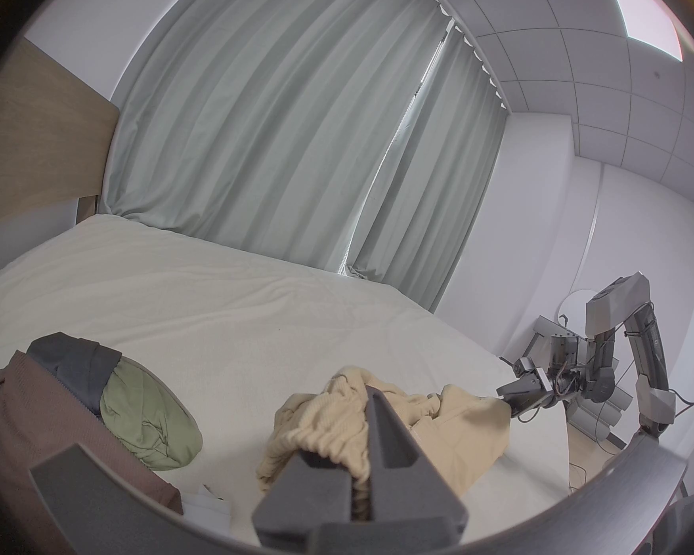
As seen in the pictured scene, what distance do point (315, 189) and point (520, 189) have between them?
81.97 inches

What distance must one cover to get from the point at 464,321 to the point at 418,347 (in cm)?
157.8

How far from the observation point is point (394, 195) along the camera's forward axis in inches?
53.40

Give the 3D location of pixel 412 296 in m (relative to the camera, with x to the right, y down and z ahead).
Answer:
(0.627, 0.182, 1.914)

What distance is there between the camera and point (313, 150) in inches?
39.53

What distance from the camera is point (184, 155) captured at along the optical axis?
0.711 meters

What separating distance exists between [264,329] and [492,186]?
2.539 meters

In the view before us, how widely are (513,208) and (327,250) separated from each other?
6.346 feet

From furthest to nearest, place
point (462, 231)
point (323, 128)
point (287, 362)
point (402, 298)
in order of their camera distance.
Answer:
point (462, 231) > point (402, 298) > point (323, 128) > point (287, 362)

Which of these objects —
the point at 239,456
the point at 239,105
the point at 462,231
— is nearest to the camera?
the point at 239,456

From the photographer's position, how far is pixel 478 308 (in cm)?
185.0

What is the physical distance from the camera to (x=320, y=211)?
1181 mm

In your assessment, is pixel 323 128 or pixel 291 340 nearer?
pixel 291 340

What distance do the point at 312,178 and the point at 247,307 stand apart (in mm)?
843

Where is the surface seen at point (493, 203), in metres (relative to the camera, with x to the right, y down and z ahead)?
(1.562, -0.807, 1.838)

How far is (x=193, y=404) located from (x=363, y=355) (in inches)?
15.71

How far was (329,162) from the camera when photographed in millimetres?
1078

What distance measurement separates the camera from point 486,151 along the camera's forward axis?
1680 mm

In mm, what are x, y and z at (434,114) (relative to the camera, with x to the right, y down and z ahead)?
(640, -1221, 1212)

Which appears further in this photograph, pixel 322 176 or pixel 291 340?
pixel 322 176

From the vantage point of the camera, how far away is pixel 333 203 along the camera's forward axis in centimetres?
119.7

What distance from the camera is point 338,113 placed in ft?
3.170

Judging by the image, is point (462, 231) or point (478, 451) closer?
point (478, 451)
